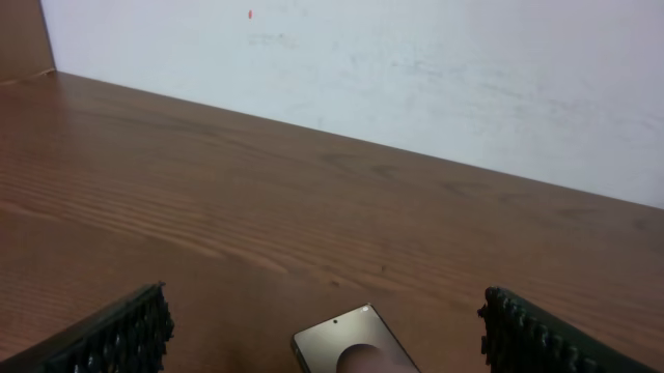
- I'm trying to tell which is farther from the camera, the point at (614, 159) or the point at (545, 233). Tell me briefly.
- The point at (614, 159) is further.
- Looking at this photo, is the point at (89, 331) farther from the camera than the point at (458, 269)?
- No
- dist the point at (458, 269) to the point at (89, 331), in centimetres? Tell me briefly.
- Just about 35.9 centimetres.
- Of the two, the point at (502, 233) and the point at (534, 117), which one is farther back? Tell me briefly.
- It would be the point at (534, 117).
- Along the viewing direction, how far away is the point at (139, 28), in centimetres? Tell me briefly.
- I'd say 55.9 centimetres.
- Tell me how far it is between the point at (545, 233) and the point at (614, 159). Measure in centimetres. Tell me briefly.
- It comes to 26.1 centimetres.
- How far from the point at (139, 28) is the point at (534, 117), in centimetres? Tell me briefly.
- It comes to 68.3 centimetres.
